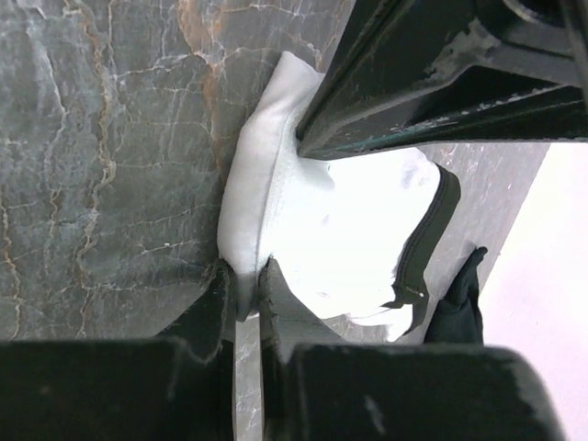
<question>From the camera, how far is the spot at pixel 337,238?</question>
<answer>About 183 millimetres.</answer>
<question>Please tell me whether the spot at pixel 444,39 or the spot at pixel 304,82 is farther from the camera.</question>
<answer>The spot at pixel 304,82.</answer>
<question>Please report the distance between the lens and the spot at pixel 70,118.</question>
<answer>About 91 millimetres.</answer>
